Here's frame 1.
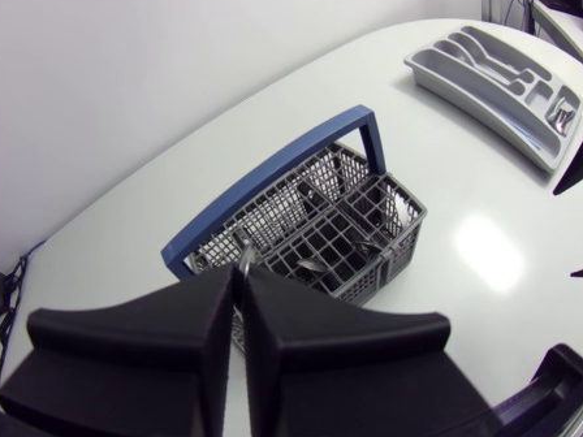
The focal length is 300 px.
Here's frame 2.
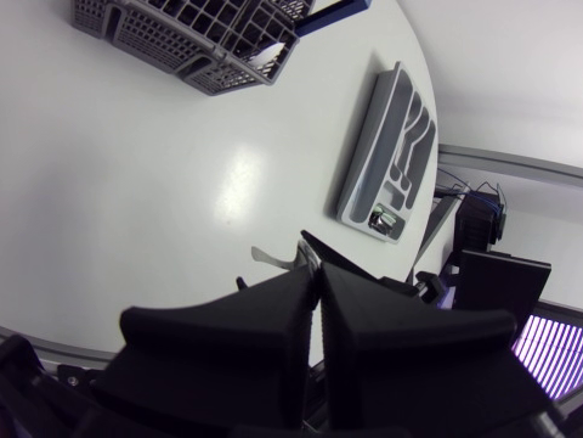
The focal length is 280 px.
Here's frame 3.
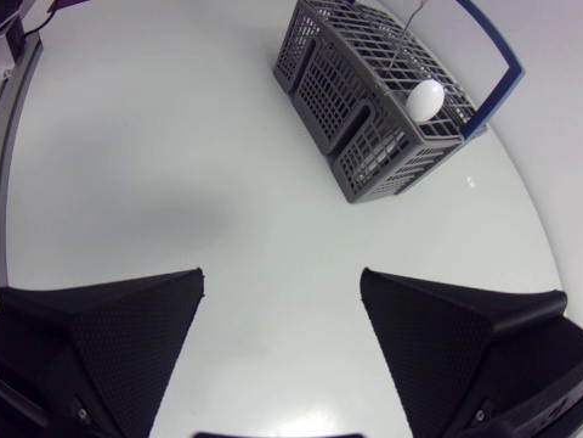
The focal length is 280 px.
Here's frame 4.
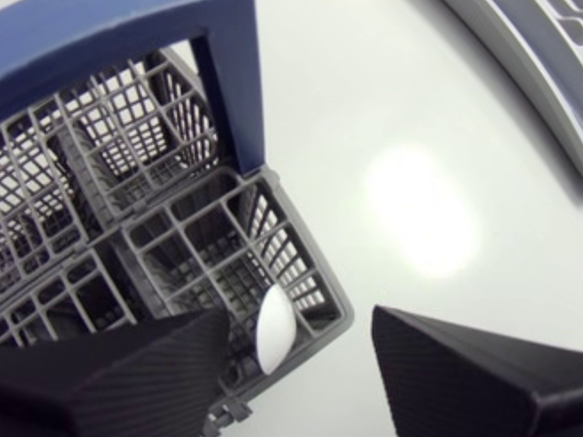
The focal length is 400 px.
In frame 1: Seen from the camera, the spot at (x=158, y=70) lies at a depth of 51.0 cm.
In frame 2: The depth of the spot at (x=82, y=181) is 22.8 cm.
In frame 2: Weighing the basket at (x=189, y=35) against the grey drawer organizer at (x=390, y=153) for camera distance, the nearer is the basket.
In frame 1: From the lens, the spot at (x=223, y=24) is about 51.2 cm away.
